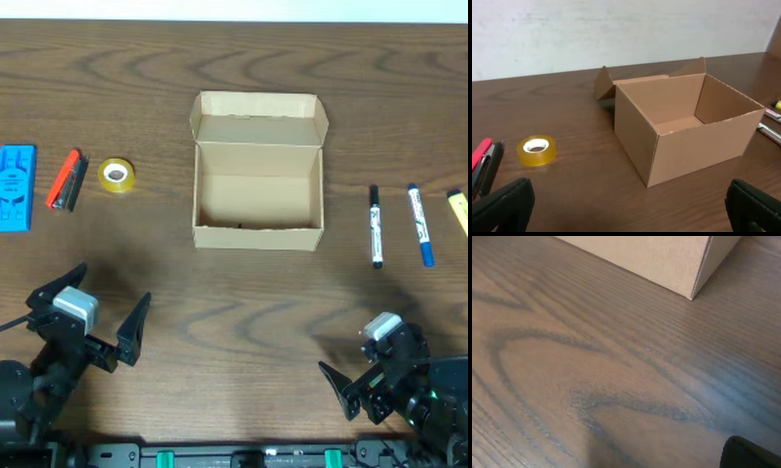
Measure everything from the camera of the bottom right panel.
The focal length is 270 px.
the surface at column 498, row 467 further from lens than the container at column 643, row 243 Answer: no
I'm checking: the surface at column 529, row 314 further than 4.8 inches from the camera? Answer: yes
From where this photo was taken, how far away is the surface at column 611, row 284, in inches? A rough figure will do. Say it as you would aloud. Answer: ten inches
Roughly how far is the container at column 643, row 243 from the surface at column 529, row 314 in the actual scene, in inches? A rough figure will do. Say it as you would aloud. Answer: five inches
